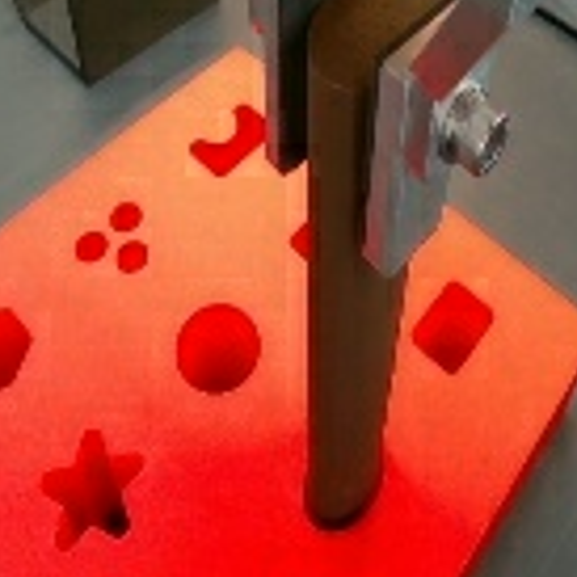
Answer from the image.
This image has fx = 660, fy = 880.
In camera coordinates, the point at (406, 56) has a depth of 112 mm.
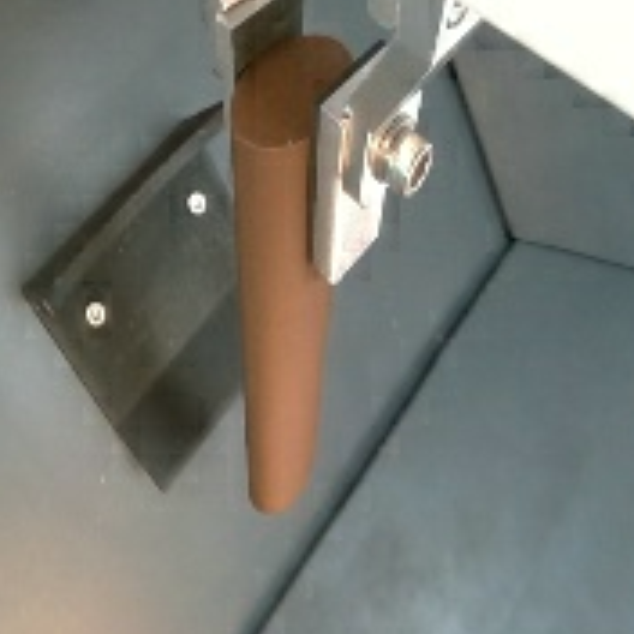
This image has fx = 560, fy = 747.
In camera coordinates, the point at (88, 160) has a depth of 298 mm.
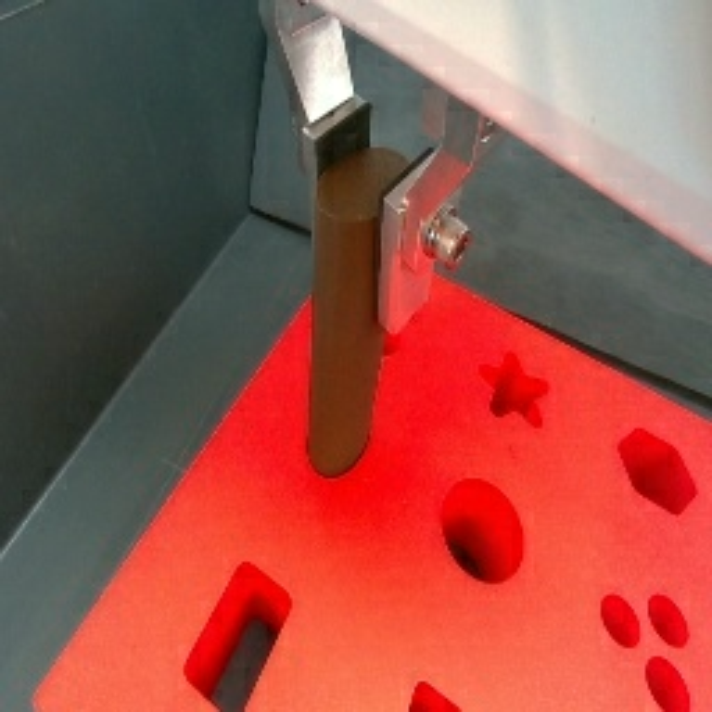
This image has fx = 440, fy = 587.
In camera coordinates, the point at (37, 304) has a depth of 213 mm.
